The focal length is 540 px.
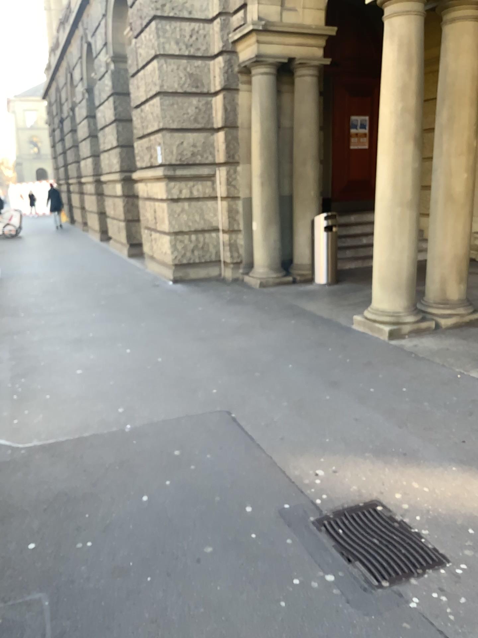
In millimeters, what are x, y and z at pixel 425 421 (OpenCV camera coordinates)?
(1226, 713, 3500)

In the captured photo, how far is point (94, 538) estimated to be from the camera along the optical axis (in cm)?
245

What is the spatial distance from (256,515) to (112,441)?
1.16 metres

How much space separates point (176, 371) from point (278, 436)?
4.61 feet

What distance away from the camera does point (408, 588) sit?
7.09 feet

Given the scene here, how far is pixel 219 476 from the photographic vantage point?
2979 mm

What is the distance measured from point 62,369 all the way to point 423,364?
306cm

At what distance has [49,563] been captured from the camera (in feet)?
7.52

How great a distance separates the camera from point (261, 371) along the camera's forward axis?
4520 millimetres

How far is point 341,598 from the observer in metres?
2.12

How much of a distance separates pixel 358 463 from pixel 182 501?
3.42ft

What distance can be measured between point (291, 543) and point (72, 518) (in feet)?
3.48

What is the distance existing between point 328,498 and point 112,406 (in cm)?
179

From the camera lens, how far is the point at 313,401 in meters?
3.91

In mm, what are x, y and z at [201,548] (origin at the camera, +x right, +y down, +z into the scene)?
(-162, 1056, 2396)

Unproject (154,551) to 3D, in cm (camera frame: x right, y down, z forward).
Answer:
(-37, 106, 238)

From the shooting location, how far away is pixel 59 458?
10.4ft

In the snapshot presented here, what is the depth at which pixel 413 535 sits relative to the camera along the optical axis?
97.9 inches
